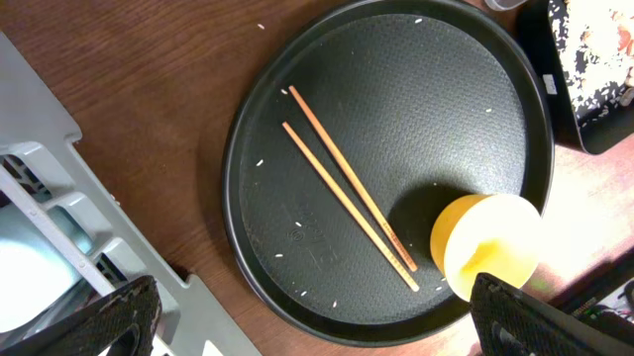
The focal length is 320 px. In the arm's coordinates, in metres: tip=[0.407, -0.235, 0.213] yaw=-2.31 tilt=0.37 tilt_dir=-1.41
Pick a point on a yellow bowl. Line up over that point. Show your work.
Yellow bowl: pixel (487, 235)
Going straight down, the gripper lands at: (262, 176)
Offset right in the picture ≈ 0.260 m
Offset up in the picture ≈ -0.079 m
Picture right, in the arm's axes = (cos(yaw), sin(yaw)) = (cos(-2.31), sin(-2.31)) = (-0.674, -0.739)
Picture up, in the arm's axes = (-sin(yaw), cos(yaw)) = (0.739, -0.674)
Move = offset right × picture right + offset up × picture up = 0.260 × (-0.674, -0.739) + (-0.079) × (0.739, -0.674) = (-0.234, -0.139) m
Target = tip + move = (0.407, -0.235) + (-0.234, -0.139) = (0.173, -0.374) m
Length of the move = √((-0.234)² + (-0.139)²) = 0.272 m
Lined up before moving (within 0.02 m)? 0.272 ≥ 0.02, so no
